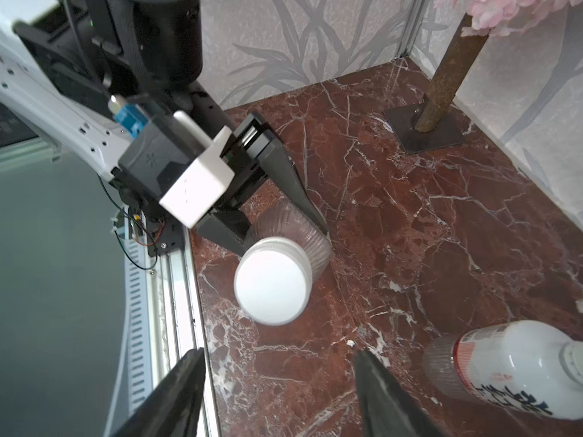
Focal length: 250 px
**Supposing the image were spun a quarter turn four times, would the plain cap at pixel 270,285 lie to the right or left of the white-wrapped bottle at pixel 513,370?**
left

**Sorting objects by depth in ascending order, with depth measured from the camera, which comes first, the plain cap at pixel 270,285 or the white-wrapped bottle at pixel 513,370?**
the plain cap

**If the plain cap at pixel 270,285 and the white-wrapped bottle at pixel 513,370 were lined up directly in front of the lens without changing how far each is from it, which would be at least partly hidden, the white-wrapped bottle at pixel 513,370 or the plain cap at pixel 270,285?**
the white-wrapped bottle

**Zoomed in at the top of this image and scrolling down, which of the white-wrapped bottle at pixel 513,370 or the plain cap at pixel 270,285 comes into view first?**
the plain cap

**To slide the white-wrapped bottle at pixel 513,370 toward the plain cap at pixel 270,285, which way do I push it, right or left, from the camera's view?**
left

